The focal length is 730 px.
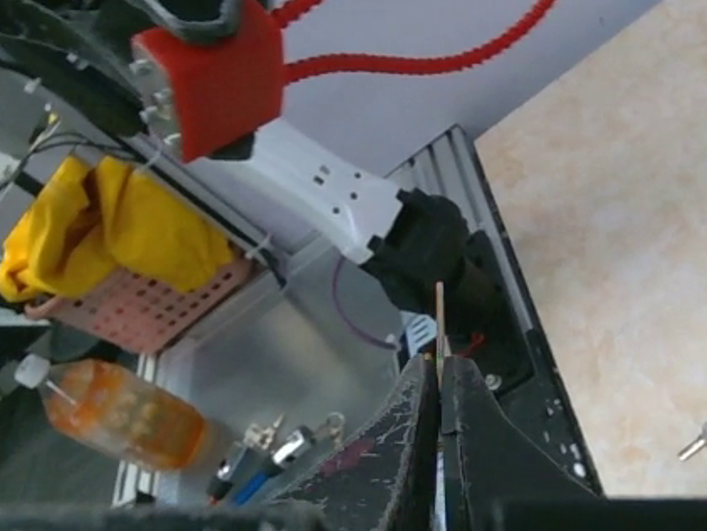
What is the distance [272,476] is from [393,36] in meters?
0.491

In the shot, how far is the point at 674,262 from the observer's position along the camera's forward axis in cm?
55.7

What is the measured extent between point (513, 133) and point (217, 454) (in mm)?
496

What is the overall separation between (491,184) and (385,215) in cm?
23.9

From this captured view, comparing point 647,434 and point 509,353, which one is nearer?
point 647,434

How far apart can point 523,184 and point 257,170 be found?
11.97 inches

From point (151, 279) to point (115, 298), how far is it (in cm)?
5.6

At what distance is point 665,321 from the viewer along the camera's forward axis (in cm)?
53.5

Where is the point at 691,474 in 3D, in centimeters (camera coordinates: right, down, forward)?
(22.5, 14.0, 45.5)

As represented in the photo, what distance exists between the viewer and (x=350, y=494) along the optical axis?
0.079 metres

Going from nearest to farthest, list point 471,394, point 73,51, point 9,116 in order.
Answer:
point 471,394, point 73,51, point 9,116

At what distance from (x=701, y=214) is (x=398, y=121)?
16.65 inches

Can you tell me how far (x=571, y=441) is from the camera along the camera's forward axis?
21.12 inches

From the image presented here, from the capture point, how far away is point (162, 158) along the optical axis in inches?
35.25

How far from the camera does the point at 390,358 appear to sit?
0.737 meters

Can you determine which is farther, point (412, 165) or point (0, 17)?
point (412, 165)

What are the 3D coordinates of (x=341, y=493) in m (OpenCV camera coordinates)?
(-0.001, 0.025, 0.080)

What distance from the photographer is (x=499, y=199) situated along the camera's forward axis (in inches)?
30.02

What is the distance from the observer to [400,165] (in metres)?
0.934

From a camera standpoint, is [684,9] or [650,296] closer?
[650,296]

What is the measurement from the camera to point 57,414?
2.666 ft

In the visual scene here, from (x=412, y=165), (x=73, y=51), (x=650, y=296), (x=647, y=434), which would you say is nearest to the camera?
(x=73, y=51)

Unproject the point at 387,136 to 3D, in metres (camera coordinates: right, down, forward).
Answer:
(0.045, -0.159, 0.908)
